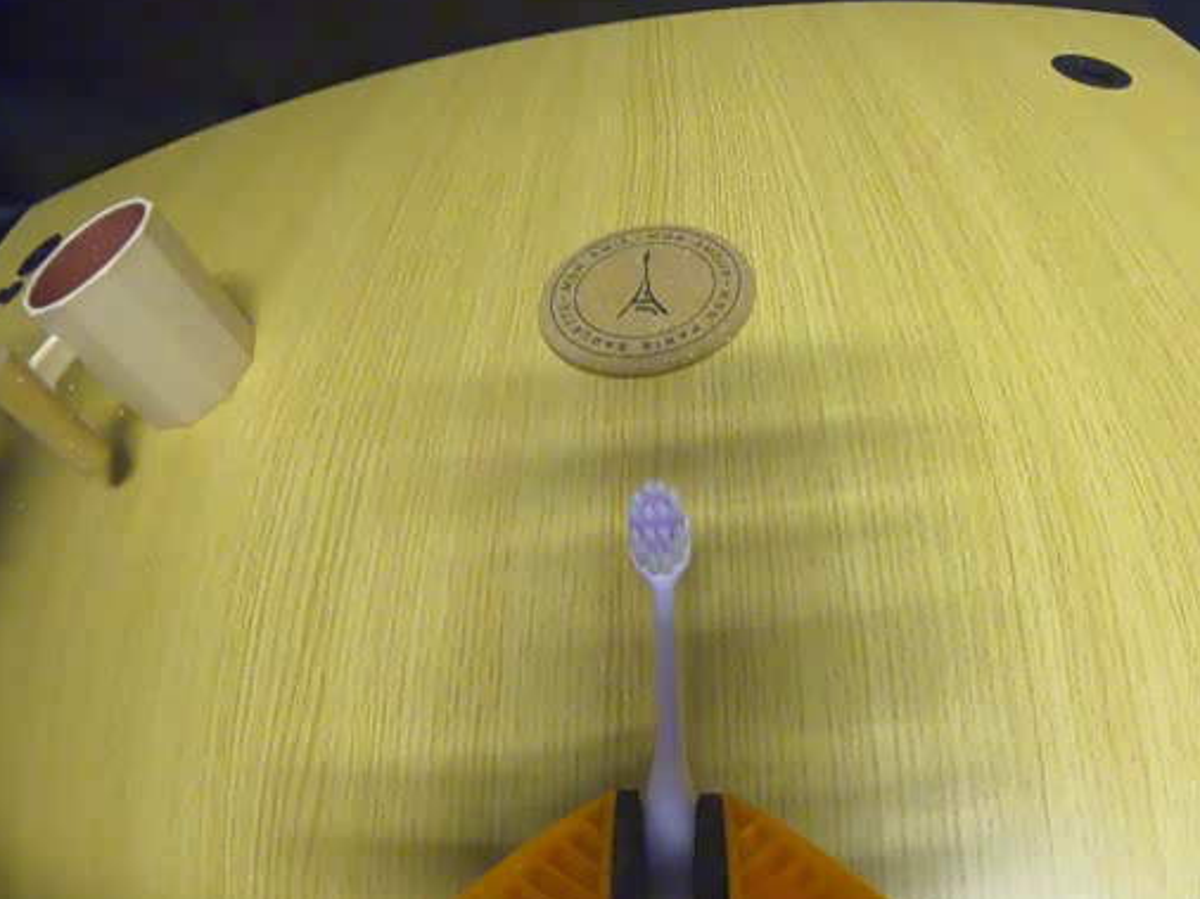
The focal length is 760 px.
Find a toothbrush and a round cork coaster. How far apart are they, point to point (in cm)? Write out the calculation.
Toothbrush: at (650, 520), depth ≈ 21.4 cm
Round cork coaster: at (650, 288), depth ≈ 31.0 cm
Gap in the image plane ≈ 10.4 cm
Depth gap = 31.0 - 21.4 = 9.6 cm
Total distance = √(gap in the image plane² + depth gap²) = √(10.4² + 9.6²) = 14.2 cm
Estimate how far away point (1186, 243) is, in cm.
28.1
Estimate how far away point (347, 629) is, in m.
0.252
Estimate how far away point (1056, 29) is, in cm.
40.7
